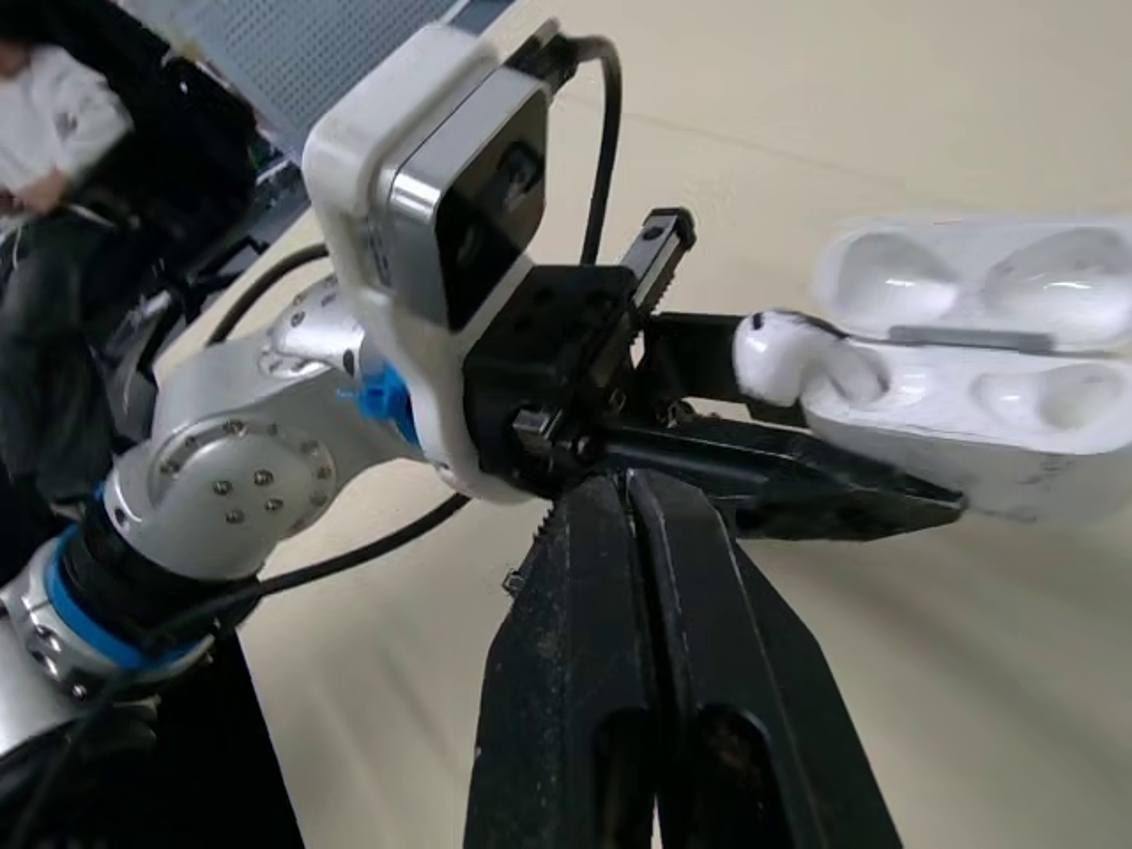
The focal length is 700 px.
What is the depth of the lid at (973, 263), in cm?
12.4
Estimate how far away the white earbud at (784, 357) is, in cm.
12.5
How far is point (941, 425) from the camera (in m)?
0.11
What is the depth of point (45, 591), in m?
0.23
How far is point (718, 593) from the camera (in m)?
0.07
